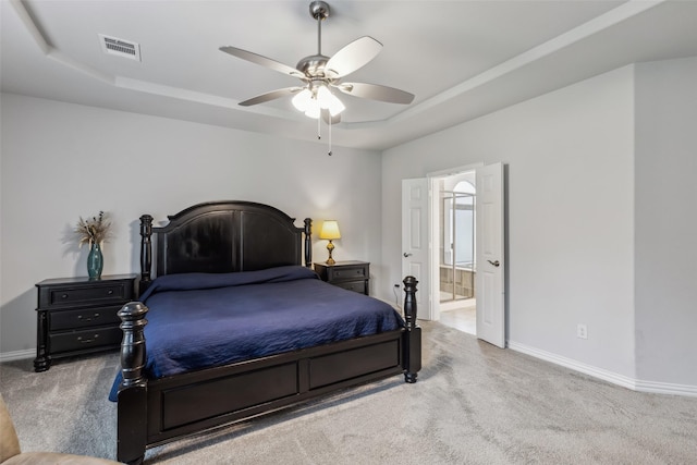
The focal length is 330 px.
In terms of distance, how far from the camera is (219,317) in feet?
7.55

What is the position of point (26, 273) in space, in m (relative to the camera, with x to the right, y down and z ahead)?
(-3.23, 0.42, 3.27)

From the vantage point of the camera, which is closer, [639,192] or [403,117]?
[639,192]

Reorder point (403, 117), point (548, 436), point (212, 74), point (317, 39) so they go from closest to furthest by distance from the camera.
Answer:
point (548, 436), point (317, 39), point (212, 74), point (403, 117)

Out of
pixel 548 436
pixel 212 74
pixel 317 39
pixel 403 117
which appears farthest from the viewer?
pixel 403 117

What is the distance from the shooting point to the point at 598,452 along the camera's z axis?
1869mm

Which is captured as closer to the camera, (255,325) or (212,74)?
(255,325)

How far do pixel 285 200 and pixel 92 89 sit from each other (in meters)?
2.36

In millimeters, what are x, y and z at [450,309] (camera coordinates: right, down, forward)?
(1666, 1265, 5320)

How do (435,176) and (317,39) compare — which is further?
(435,176)

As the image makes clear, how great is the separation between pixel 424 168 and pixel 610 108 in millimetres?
2253

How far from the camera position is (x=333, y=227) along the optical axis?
467 cm

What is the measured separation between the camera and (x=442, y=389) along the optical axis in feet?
8.53

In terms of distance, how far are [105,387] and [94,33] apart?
108 inches

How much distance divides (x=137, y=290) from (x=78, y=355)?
0.78m

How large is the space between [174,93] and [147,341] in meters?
2.53

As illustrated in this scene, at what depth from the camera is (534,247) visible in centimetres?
335

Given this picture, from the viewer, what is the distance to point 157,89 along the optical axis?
3.22 meters

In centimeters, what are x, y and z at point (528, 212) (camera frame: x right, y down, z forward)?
(188, -20, 339)

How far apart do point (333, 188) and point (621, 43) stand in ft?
11.6

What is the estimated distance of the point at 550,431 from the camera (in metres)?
2.06

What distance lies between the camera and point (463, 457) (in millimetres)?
1837

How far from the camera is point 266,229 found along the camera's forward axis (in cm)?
424
